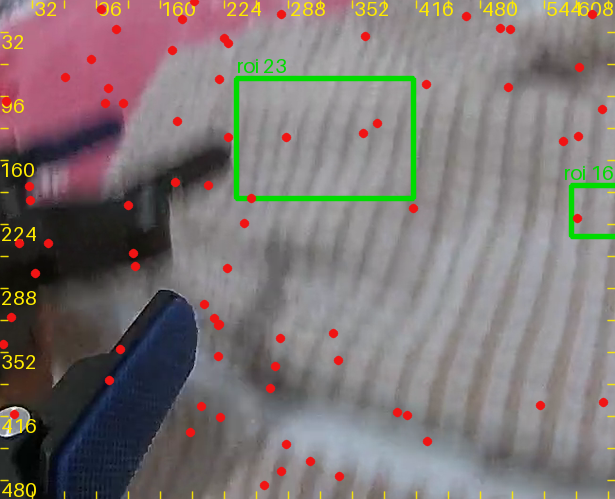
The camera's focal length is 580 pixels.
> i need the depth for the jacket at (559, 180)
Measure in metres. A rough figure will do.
0.23
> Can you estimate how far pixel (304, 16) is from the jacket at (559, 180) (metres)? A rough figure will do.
0.26
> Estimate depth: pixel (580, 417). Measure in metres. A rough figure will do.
0.18
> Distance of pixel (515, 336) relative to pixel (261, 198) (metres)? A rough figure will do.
0.14
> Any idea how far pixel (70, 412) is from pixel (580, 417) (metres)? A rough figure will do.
0.16
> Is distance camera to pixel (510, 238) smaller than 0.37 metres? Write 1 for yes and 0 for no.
1
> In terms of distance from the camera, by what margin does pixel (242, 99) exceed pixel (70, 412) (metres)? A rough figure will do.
0.23
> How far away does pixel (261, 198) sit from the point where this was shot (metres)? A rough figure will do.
0.29
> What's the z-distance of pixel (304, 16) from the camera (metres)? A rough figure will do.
0.42
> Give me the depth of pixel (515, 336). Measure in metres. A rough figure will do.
0.20
